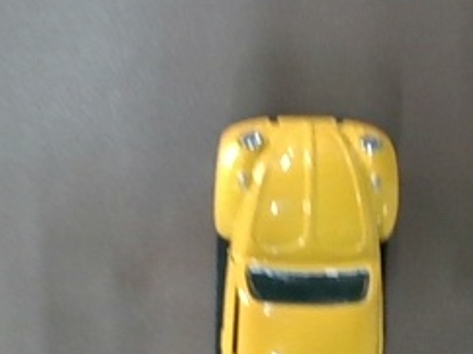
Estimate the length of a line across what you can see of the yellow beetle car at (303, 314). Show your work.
True size ~ 3.9 cm
Edges: (217, 314), (382, 314)
Size in the image = 382 - 217 = 165 px
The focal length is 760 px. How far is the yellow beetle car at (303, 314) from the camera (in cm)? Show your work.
Depth = focal length * true size / size in the image = 760 * 3.9 / 165 = 18.0 cm
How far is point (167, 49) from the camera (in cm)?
19.8
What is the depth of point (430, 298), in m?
0.21
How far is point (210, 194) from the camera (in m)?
0.20
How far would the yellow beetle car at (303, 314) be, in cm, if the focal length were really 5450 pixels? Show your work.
Depth = focal length * true size / size in the image = 5450 * 3.9 / 165 = 128.8 cm
